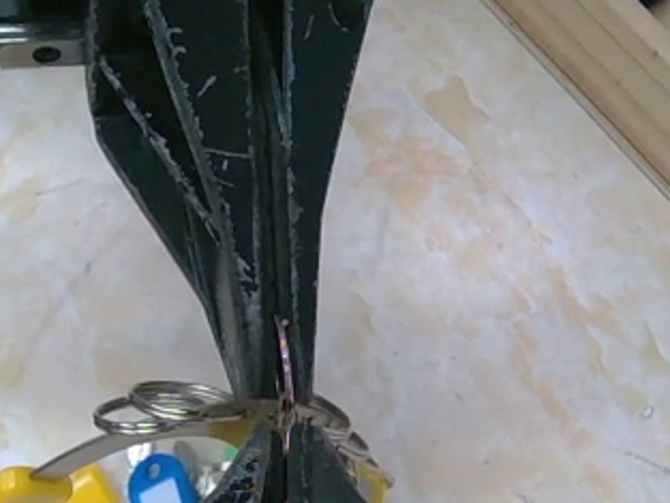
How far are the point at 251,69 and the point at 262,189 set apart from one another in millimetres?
21

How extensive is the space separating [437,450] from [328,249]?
0.316 feet

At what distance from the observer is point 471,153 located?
39.9 centimetres

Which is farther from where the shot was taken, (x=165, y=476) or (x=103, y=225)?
(x=103, y=225)

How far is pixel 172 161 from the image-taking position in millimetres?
166

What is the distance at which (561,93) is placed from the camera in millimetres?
429

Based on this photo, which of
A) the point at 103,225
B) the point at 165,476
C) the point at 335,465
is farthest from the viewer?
the point at 103,225

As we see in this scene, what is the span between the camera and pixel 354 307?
0.346m

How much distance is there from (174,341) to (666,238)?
230 mm

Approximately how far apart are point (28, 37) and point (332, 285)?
0.189 meters

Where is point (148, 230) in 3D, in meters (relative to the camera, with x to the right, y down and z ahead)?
(-0.077, -0.008, 0.349)

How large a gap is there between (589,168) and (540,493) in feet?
0.541

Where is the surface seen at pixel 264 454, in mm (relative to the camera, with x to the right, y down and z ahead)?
(-10, 30, 122)

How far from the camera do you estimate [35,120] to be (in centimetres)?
36.8

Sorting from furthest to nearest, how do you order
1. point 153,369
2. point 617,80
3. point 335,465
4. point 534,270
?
point 617,80, point 534,270, point 153,369, point 335,465

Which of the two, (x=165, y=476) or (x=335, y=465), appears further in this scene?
(x=165, y=476)

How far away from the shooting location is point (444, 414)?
12.89 inches

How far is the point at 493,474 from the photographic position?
31.7 centimetres

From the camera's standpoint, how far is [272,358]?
159mm

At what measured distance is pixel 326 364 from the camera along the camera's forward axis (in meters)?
0.330

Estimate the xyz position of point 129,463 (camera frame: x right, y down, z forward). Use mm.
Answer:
(-74, 76, 296)

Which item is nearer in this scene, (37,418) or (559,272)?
(37,418)

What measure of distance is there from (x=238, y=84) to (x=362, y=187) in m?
0.239
